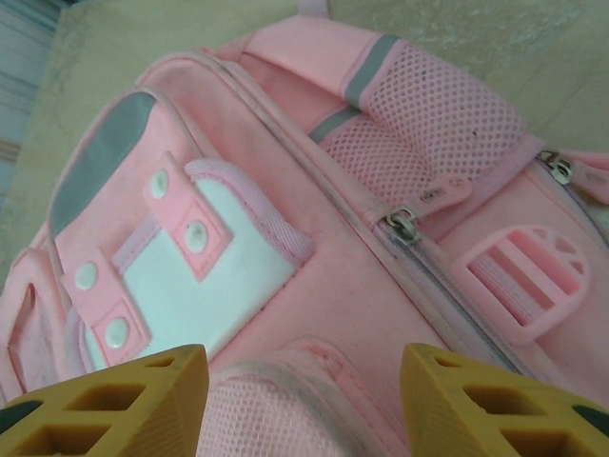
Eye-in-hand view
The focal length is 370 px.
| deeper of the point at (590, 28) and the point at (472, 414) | point at (590, 28) |
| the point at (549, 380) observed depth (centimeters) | 13 |
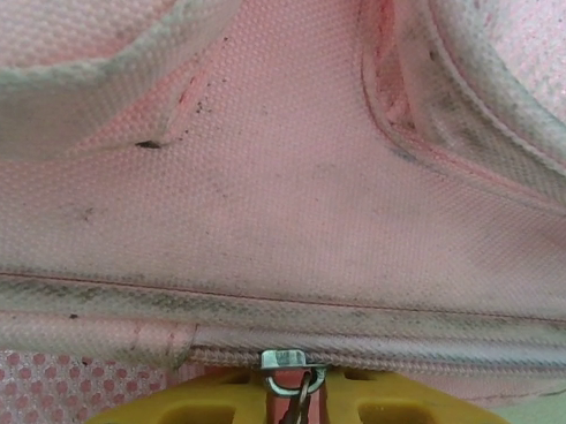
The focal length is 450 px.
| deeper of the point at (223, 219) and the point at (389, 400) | point at (223, 219) |
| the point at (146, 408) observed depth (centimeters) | 7 |
